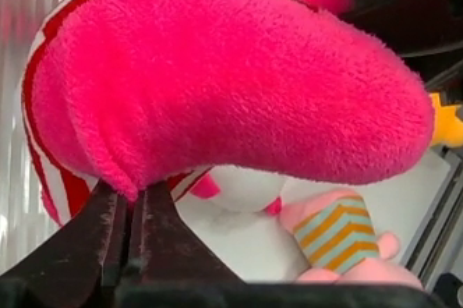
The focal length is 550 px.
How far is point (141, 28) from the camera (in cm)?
12.2
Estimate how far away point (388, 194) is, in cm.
67.5
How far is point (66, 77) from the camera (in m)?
0.12
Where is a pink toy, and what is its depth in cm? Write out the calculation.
Pixel: (183, 64)
Edges: (24, 97), (389, 50)
Size in the image = sqrt((389 - 24)^2 + (97 - 50)^2) = 368 px
Actual size: about 8.3 cm
Depth = focal length * actual size / size in the image = 550 * 8.3 / 368 = 12.4 cm
